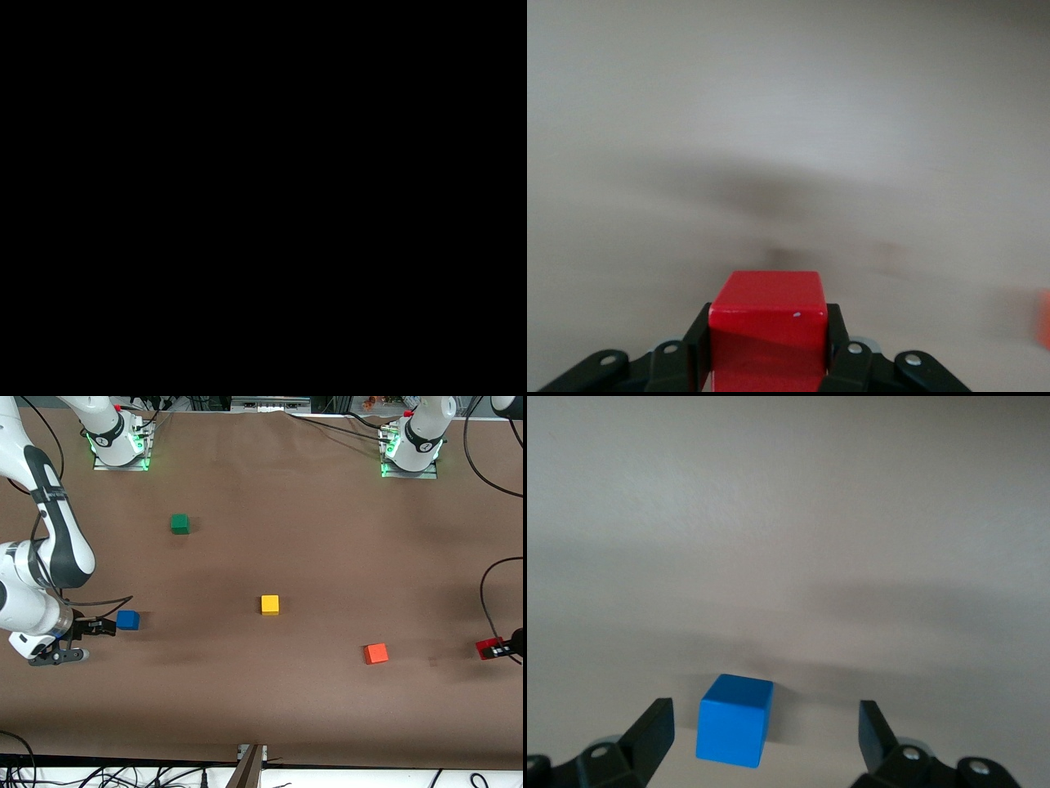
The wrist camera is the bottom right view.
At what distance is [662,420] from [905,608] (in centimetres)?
24.0

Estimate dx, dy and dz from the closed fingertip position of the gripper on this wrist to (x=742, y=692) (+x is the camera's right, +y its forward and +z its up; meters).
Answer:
(-0.027, 0.080, -0.017)

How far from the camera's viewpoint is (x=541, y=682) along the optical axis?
287mm

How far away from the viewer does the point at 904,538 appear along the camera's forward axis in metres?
0.243

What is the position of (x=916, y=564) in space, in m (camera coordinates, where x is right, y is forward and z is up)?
(0.098, 0.245, 0.022)

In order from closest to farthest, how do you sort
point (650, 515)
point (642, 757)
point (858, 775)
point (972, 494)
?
point (642, 757) → point (972, 494) → point (650, 515) → point (858, 775)

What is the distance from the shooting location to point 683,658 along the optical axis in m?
0.272

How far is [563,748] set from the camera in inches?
11.65

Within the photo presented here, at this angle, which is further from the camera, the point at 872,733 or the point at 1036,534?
the point at 1036,534

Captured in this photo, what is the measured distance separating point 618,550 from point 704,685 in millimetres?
135

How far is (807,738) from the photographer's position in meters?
0.275

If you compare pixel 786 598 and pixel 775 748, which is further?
pixel 775 748

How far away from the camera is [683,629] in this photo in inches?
10.56

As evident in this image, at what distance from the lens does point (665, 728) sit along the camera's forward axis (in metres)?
0.142

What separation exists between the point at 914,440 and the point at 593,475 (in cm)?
25.3

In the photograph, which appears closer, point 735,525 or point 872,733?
point 872,733

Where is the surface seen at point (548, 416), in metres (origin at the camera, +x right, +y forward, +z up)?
(-0.192, 0.249, 0.140)

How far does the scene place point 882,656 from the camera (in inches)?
10.19

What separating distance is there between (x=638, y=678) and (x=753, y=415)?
0.240m

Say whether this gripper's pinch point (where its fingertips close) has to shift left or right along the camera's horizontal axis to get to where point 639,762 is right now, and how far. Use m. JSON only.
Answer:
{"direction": "left", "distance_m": 0.045}

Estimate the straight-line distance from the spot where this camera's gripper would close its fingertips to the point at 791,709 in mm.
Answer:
116

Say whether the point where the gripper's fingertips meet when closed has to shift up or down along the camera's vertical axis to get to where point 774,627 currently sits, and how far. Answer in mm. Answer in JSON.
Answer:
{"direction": "up", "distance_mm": 31}

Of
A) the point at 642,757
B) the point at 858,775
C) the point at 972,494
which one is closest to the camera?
the point at 642,757

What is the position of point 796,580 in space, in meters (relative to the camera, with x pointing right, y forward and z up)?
(0.005, 0.254, 0.011)

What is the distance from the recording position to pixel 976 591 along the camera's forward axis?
245mm

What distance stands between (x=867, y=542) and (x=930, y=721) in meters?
0.160

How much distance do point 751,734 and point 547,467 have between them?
0.877 ft
